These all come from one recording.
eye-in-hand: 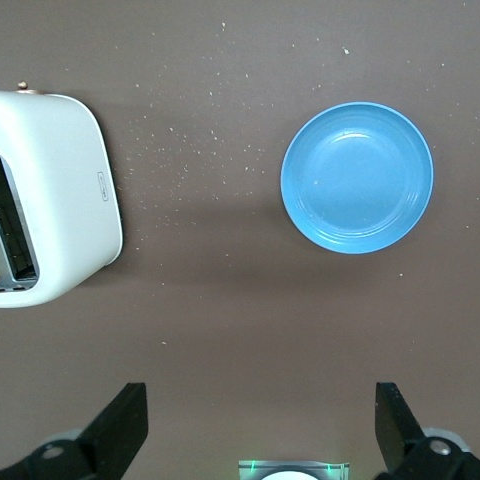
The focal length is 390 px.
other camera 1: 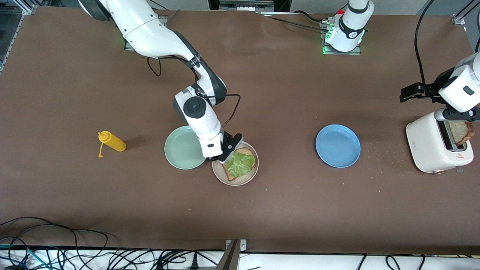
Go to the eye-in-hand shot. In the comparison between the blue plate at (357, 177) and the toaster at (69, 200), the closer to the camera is the toaster.
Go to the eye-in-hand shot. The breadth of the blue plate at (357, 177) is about twenty centimetres.
